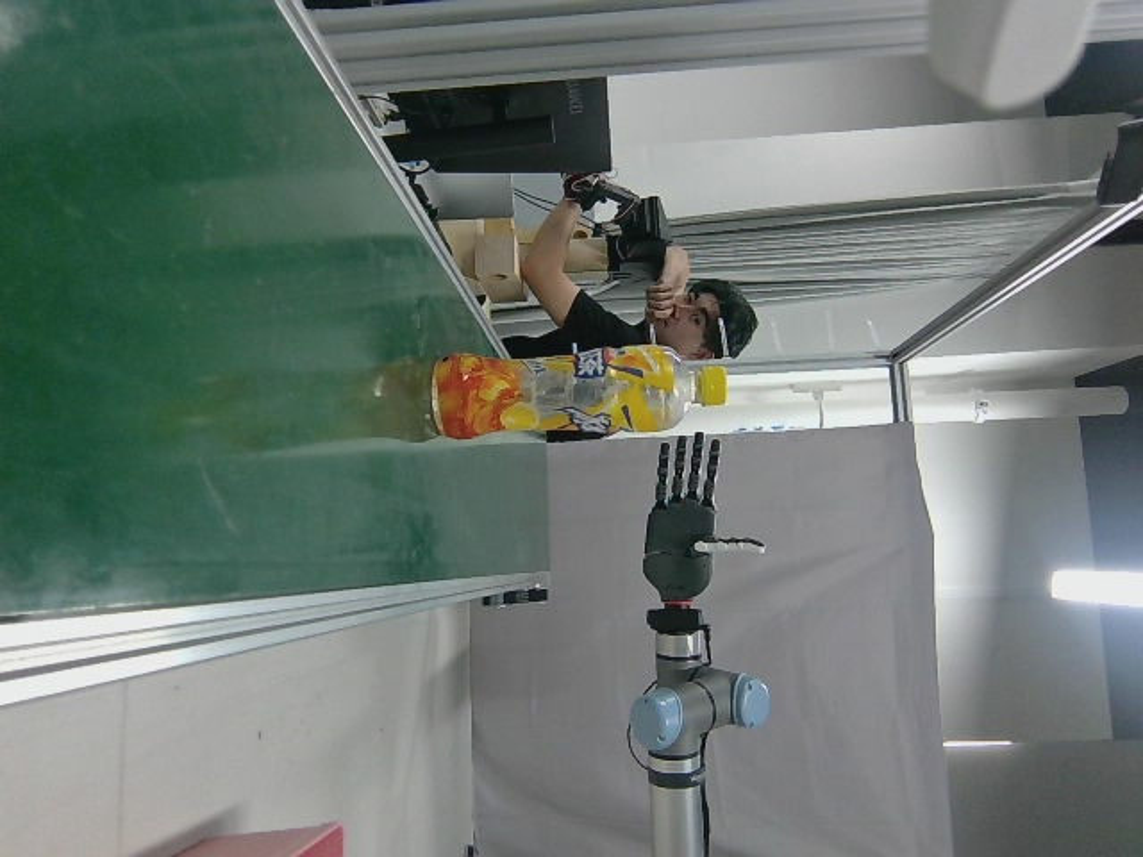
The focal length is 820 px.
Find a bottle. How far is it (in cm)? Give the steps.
Pixel: (636, 388)
Opposite edges: (577, 355), (581, 431)
Size in pixels = sqrt((581 - 577)**2 + (431 - 355)**2) = 76 px
Real size ~ 6.2 cm
Distance = focal length * real size / size in pixels = 820 * 6.2 / 76 = 66.9 cm
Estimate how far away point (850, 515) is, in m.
1.671
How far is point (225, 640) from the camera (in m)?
0.286
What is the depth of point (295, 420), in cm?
35.8
